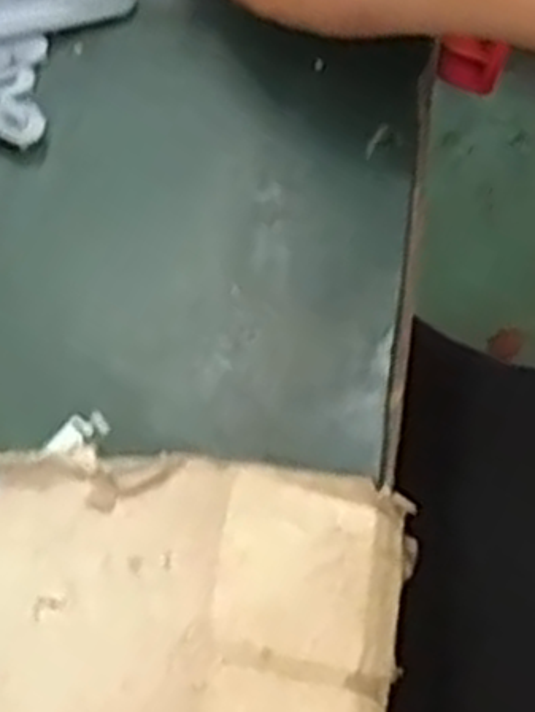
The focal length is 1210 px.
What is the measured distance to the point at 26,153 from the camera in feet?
1.446

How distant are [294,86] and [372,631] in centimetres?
20.2

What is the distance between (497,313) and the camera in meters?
1.255

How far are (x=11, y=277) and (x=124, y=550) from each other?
110 millimetres

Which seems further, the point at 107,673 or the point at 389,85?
the point at 389,85

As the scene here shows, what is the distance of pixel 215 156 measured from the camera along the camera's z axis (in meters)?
0.435

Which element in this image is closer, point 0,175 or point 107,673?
point 107,673

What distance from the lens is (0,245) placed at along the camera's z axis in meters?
0.425

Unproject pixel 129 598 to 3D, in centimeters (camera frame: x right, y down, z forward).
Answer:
(-4.2, 7.3, 36.8)

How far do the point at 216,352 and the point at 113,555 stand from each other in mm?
78

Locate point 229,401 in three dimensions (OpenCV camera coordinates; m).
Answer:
(-0.013, 0.015, 0.404)

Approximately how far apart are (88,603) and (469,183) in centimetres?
97.6

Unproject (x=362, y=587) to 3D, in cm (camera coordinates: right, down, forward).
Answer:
(2.8, 6.9, 36.9)

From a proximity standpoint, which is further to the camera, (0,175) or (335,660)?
(0,175)

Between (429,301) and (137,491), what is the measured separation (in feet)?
2.993

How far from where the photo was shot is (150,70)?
0.449 meters

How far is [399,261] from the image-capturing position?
41.7cm

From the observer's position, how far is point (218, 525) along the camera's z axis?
378mm

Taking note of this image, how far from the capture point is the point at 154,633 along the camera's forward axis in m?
0.363

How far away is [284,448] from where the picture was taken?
0.397 metres

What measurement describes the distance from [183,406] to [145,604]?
7.0 centimetres
